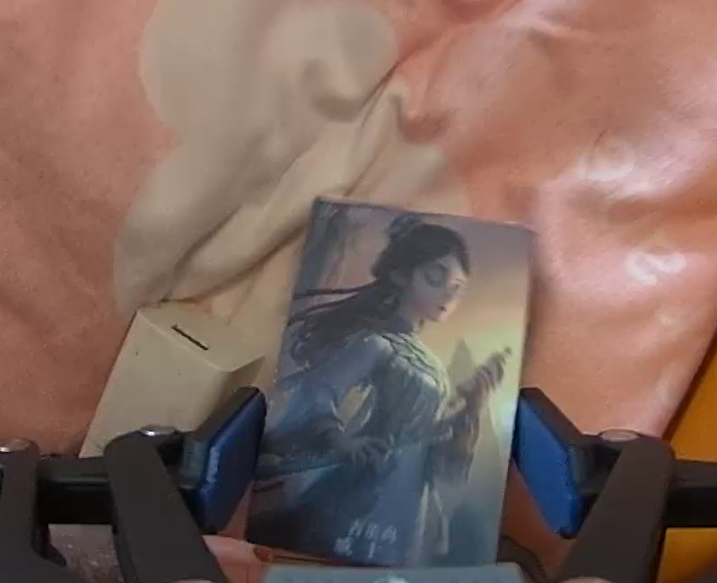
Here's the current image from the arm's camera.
**Could you estimate how far the surface at [259, 289] is from the camera?**
0.196 meters

**Calculate the distance from the surface at [259, 289] to the surface at [578, 409].**
0.097 meters

**Estimate the distance from the camera to the surface at [27, 136].**
0.147 meters

